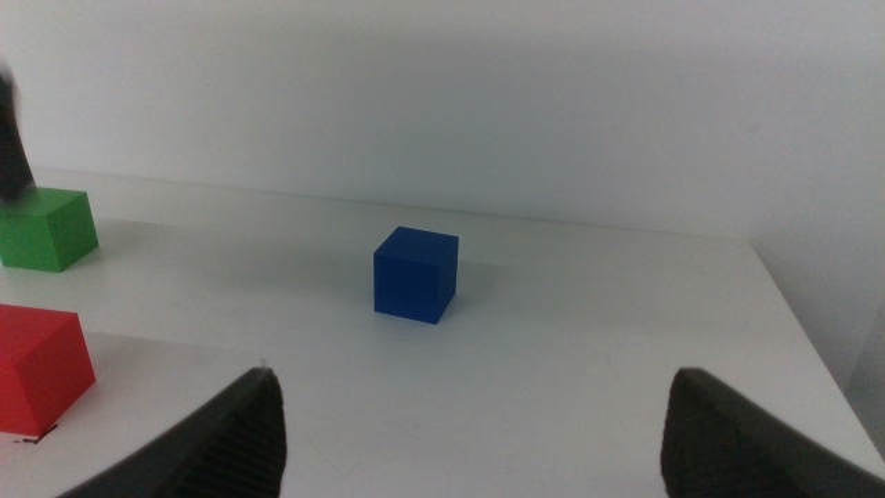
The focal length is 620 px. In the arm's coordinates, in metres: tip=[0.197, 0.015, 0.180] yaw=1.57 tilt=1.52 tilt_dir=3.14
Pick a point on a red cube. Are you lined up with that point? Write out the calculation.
Red cube: pixel (39, 367)
Where the gripper would land if it went straight down: below the picture
Offset right in the picture ~ -0.220 m
Offset up in the picture ~ 0.188 m
Picture right, in the arm's axes = (cos(yaw), sin(yaw)) = (cos(1.57), sin(1.57)) = (0.001, 1.000)
Picture up, in the arm's axes = (-sin(yaw), cos(yaw)) = (-1.000, 0.001)
Move = offset right * picture right + offset up * picture up = -0.220 * (0.001, 1.000) + 0.188 * (-1.000, 0.001) = (-0.188, -0.220) m
Target = tip + move = (0.197, 0.015) + (-0.188, -0.220) = (0.009, -0.205) m
Distance to move = sqrt((-0.188)**2 + (-0.220)**2) = 0.289 m
Lined up (within 0.02 m)? 0.289 >= 0.02, so no
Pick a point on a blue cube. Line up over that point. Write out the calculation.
Blue cube: pixel (414, 274)
Where the gripper would land if it went straight down: below the picture
Offset right in the picture ~ -0.022 m
Offset up in the picture ~ 0.308 m
Picture right, in the arm's axes = (cos(yaw), sin(yaw)) = (cos(1.57), sin(1.57)) = (0.001, 1.000)
Picture up, in the arm's axes = (-sin(yaw), cos(yaw)) = (-1.000, 0.001)
Move = offset right * picture right + offset up * picture up = -0.022 * (0.001, 1.000) + 0.308 * (-1.000, 0.001) = (-0.308, -0.022) m
Target = tip + move = (0.197, 0.015) + (-0.308, -0.022) = (-0.111, -0.007) m
Distance to move = sqrt((-0.308)**2 + (-0.022)**2) = 0.309 m
Already lined up (within 0.02 m)? 0.309 >= 0.02, so no
